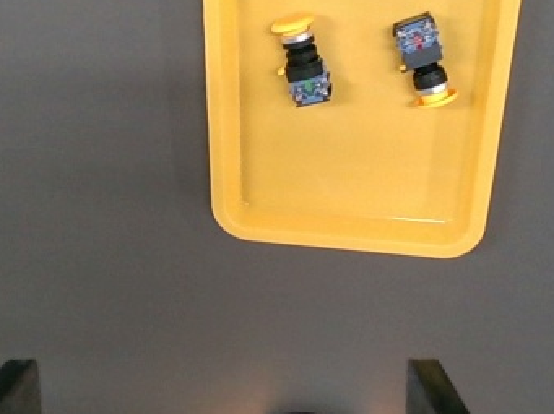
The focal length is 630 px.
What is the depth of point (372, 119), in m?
0.597
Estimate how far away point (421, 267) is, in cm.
64.9
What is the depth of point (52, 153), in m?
0.682
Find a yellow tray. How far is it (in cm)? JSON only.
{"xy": [366, 171], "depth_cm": 61.9}
